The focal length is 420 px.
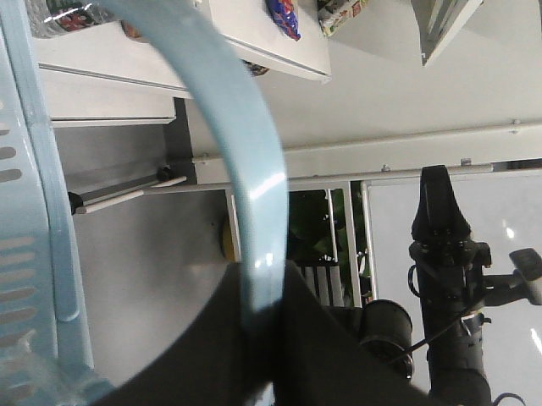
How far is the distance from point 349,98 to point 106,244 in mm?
955

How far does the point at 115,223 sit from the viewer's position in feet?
4.674

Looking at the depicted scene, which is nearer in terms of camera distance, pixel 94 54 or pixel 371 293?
pixel 94 54

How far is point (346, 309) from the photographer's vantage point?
1.489ft

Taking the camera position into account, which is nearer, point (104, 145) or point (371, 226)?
point (371, 226)

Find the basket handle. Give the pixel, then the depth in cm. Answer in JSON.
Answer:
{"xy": [255, 169], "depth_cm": 8.2}

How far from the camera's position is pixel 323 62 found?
115.7 centimetres

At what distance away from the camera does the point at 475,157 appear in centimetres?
136.0

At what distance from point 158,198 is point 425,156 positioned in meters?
0.998

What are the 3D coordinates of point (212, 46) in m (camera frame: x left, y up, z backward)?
(0.009, 0.026, -0.079)

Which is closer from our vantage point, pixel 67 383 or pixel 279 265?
pixel 279 265

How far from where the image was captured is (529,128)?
1296 millimetres

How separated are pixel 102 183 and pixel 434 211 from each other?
45.36 inches

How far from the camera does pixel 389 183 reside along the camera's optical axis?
1.201 meters

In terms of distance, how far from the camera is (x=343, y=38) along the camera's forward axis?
4.666 feet

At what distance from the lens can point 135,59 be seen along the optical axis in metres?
0.838

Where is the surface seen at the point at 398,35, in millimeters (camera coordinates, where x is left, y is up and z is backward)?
(-450, 484, -1366)

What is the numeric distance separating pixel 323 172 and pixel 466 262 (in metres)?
1.136
